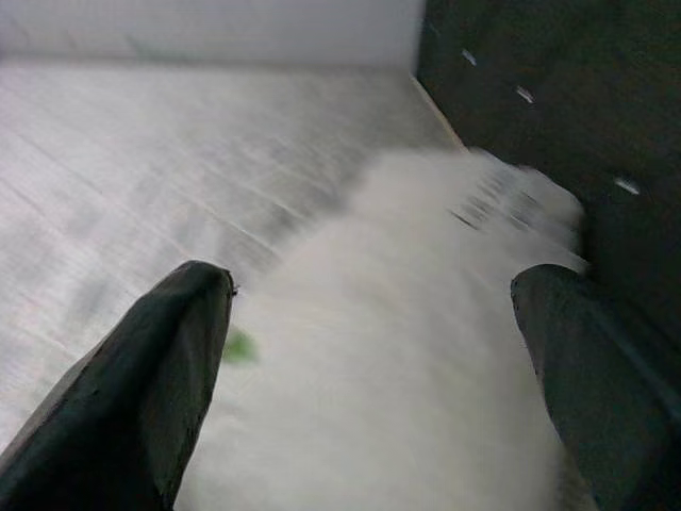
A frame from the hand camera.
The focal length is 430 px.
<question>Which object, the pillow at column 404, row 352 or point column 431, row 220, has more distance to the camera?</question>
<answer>point column 431, row 220</answer>
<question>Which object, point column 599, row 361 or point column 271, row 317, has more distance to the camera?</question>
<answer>point column 271, row 317</answer>
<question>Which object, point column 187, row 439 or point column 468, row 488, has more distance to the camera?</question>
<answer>point column 468, row 488</answer>
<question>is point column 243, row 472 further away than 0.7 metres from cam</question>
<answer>no</answer>
